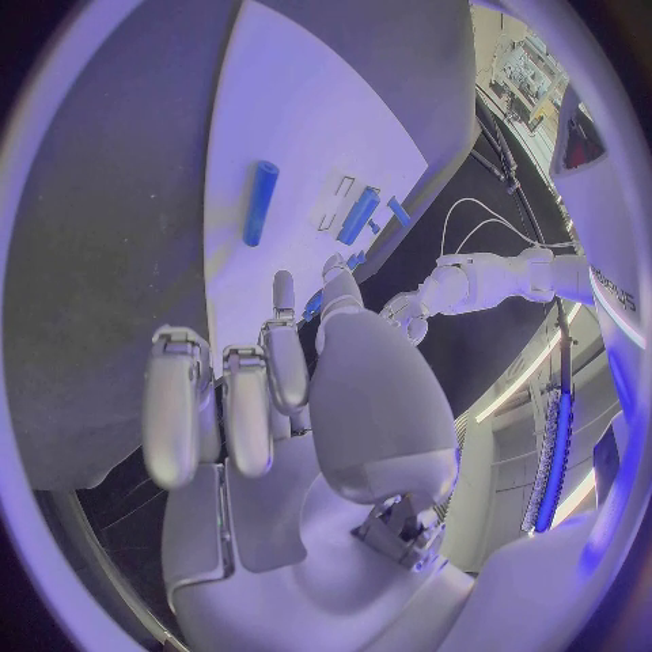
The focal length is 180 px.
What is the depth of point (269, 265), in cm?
18.7
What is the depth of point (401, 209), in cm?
25.7
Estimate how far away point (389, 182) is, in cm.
22.4
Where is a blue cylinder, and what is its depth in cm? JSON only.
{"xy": [265, 177], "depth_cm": 9.1}
